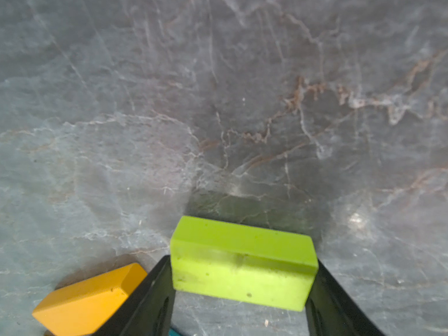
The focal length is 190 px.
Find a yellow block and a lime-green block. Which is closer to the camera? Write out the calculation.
Yellow block: at (76, 309), depth ≈ 11.7 cm
Lime-green block: at (234, 261), depth ≈ 7.8 cm
Compare the depths: 7.8 < 11.7
Closer to the camera: lime-green block
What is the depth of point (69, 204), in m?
0.102
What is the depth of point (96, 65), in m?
0.072
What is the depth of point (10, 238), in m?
0.123
